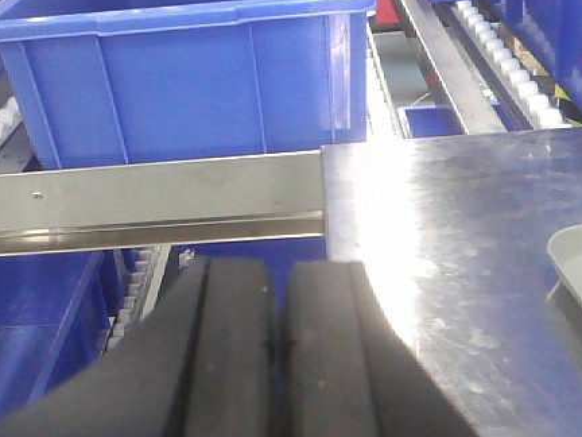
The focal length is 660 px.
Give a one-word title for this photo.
Workstation
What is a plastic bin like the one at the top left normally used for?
It is used for storing or carrying items.
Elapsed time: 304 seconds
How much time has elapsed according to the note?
304 seconds
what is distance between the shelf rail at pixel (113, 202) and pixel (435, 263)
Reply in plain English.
Roughly 35.0 cm in a straight line.
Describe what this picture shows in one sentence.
A dark two-fingered gripper, blurred at the bottom, is in front of a shiny metal surface and metal rails, with blue plastic bins around them and part of a pale, rounded object at the right edge.
